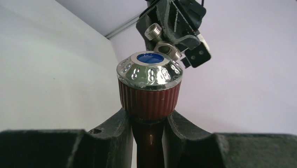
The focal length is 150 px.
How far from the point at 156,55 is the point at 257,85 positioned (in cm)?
79.2

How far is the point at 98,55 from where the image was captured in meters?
0.733

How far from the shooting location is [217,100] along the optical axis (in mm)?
752

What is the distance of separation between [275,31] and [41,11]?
984 mm

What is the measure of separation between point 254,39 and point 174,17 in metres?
0.722

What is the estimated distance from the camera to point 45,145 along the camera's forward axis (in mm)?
32

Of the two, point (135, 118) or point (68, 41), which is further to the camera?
point (68, 41)

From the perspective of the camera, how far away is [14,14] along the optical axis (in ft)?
1.292

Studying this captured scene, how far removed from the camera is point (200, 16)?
1.071 feet

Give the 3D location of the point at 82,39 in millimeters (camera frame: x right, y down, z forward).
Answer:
(-297, -200, 665)

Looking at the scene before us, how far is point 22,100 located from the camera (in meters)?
0.316

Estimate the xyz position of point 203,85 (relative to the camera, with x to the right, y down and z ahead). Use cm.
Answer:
(28.1, 0.8, 78.2)

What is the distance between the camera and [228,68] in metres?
0.756

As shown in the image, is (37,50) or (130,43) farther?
(130,43)

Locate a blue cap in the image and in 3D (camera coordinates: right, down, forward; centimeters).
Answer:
[150, 58], at (0.1, -1.6, 9.3)

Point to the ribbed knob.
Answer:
(150, 95)

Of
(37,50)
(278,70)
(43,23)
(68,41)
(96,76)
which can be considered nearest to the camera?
(37,50)

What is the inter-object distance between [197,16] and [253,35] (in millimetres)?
594

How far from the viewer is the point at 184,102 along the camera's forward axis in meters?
0.804
